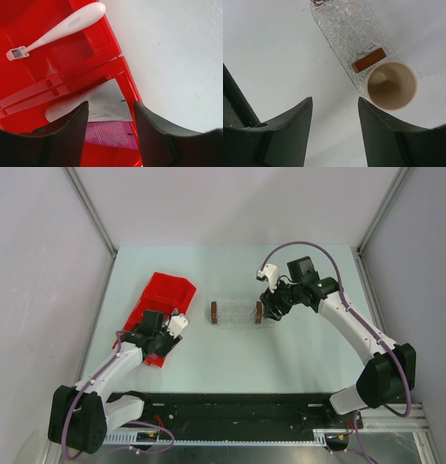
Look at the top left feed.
Input: Find: distance between gripper tips and the red divided bin at (112, 52).
Output: 0.054 m.
Input: The gripper tips — how far from the white toothbrush at (66, 25)?
Output: 0.087 m.
Input: On which side, left or right, of the fingers is the white toothpaste tube at (99, 104)?
Output: Left.
Input: By how much, and which way, is the magenta-pink tube at (108, 134) off to the side of the gripper?
Output: 0.003 m to the left.
